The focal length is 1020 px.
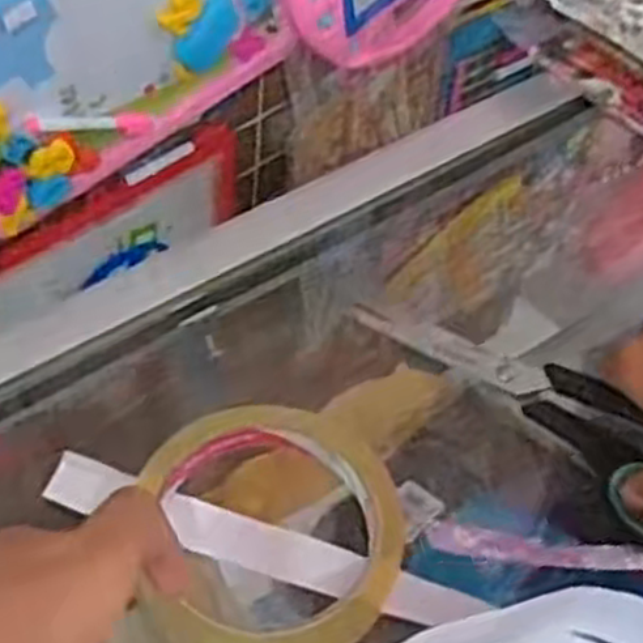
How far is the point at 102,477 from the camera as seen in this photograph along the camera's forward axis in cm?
37.6

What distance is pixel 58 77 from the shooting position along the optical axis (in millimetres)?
671

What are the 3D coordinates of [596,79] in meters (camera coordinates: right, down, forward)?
(0.141, -0.125, 0.522)

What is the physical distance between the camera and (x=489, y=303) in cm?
56.0

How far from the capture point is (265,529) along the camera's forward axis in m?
0.36

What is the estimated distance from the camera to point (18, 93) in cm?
64.7

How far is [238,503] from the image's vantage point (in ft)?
1.90

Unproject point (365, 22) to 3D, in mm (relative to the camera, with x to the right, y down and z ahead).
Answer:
(36, -244, 825)

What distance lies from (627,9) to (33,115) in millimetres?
377

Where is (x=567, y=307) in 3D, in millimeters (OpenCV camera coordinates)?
(131, -8, 546)

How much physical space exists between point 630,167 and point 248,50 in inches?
14.28

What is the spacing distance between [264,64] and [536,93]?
0.32 meters

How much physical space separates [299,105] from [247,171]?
0.261 ft

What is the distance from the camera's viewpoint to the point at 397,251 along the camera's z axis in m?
0.57

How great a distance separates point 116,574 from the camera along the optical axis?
24.9cm

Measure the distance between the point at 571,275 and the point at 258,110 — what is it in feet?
1.33

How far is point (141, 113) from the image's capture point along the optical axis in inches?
29.27
